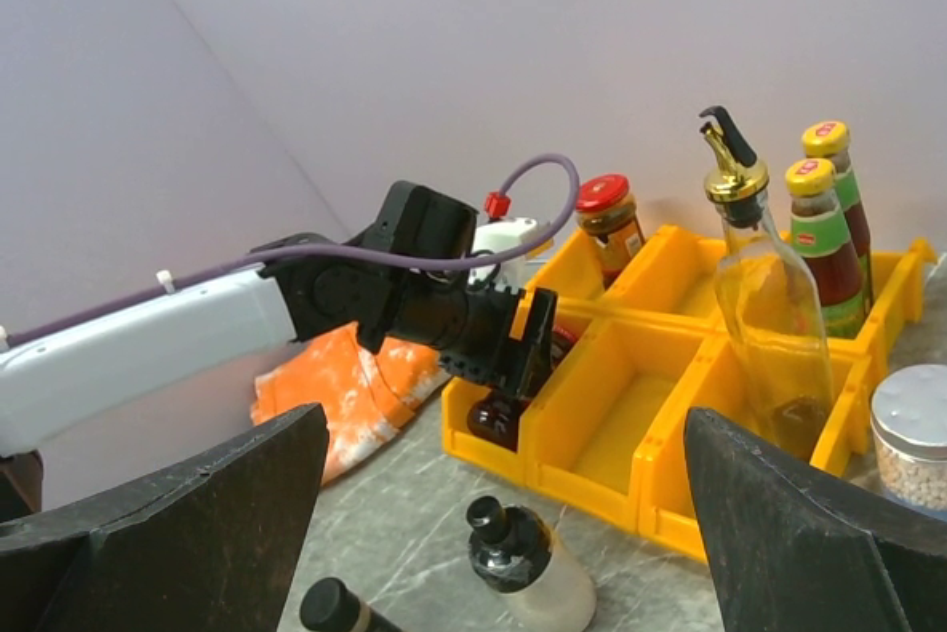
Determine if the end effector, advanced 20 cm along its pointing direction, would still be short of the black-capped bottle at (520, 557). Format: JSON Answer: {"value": false}
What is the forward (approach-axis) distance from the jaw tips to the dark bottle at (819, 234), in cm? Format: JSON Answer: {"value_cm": 27.5}
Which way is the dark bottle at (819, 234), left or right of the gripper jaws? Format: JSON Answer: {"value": "right"}
